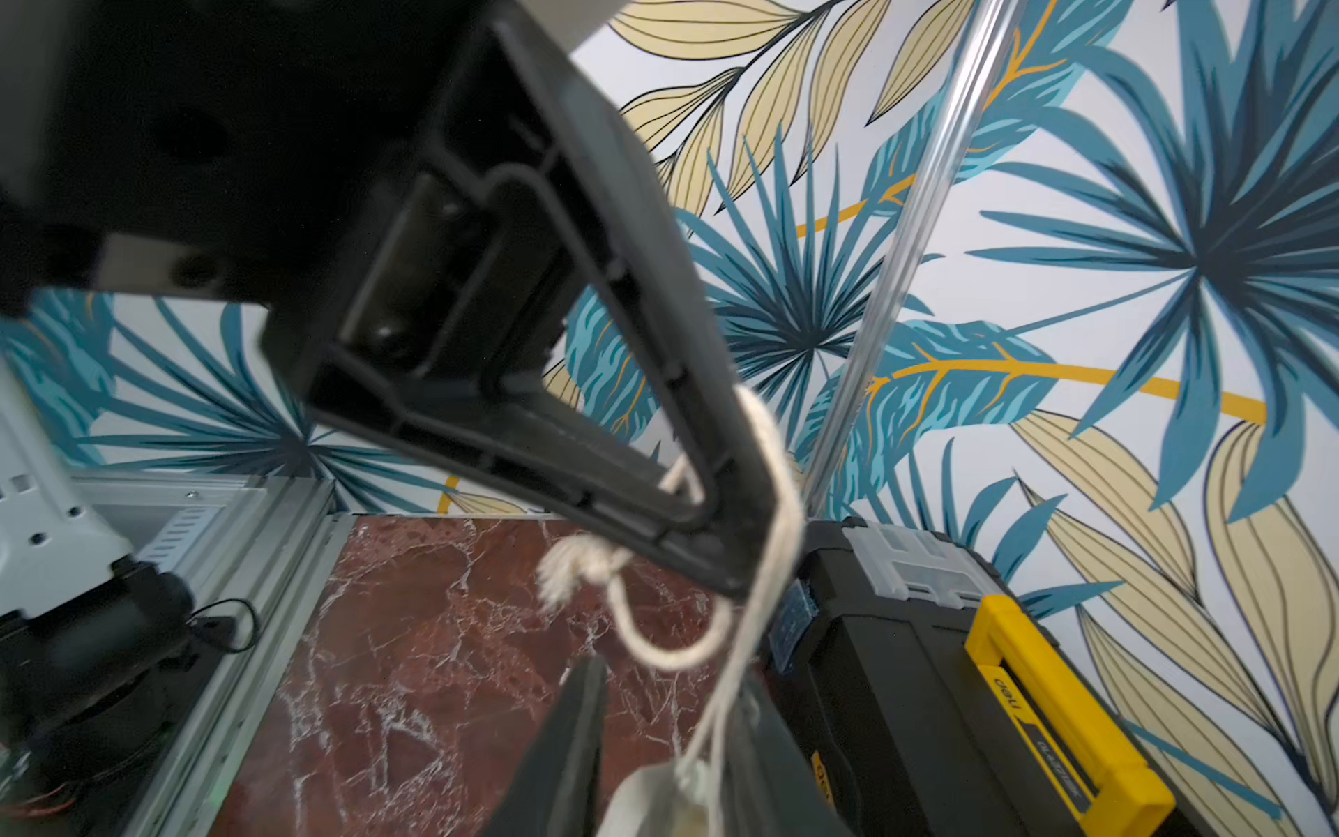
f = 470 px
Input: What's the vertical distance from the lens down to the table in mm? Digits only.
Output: 433
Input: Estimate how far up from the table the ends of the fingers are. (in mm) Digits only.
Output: 348
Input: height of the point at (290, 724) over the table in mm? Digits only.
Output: 0
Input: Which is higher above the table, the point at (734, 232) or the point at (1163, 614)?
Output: point at (734, 232)
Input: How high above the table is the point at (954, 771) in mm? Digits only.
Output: 181
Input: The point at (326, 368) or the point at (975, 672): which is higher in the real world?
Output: point at (326, 368)
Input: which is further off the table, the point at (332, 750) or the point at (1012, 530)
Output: point at (1012, 530)
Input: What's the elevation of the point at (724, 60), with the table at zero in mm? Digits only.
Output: 541
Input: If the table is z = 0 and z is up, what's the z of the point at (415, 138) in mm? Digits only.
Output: 429
